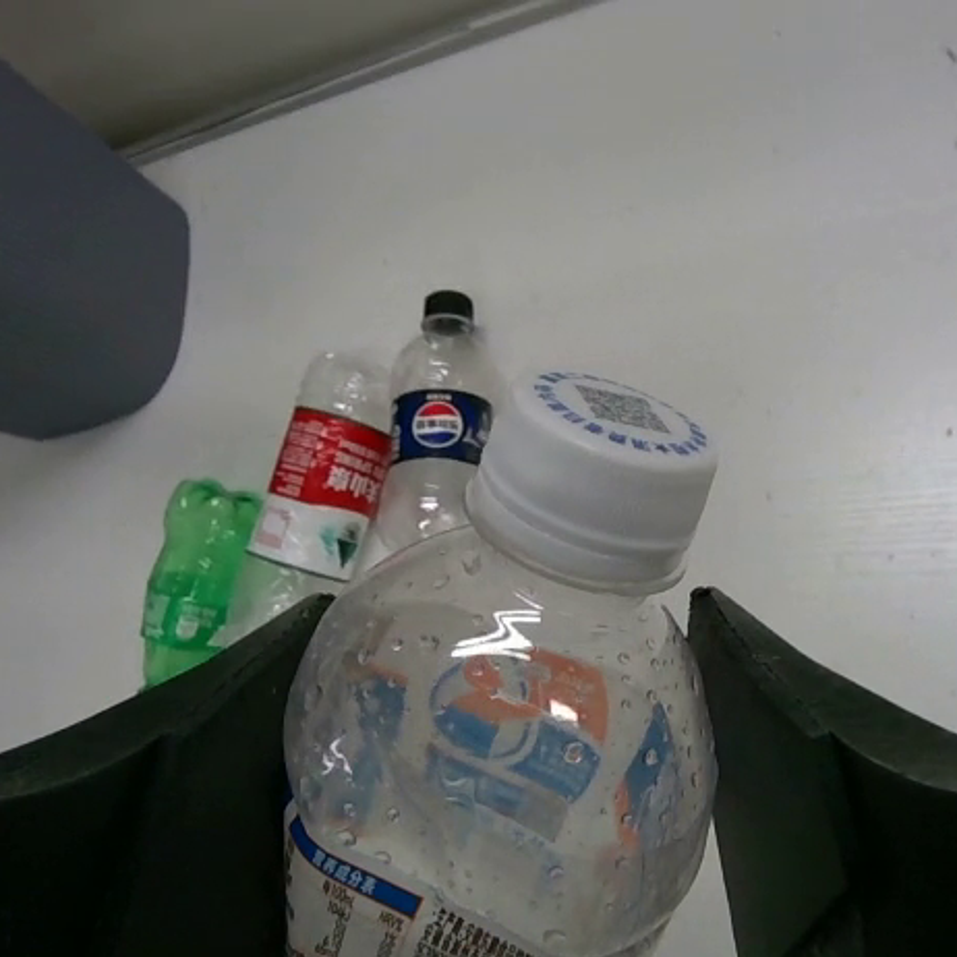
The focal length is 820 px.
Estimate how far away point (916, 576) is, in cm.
36.8
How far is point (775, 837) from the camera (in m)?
0.093
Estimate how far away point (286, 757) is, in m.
0.112
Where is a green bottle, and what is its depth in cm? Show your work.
Position in the image: (206, 518)
Opposite edges: (149, 575), (229, 598)
Size in pixels = sqrt((229 - 149)^2 + (598 - 575)^2) = 83 px
True size: about 5.2 cm
Distance from the camera = focal length * true size / size in pixels = 820 * 5.2 / 83 = 51.4 cm
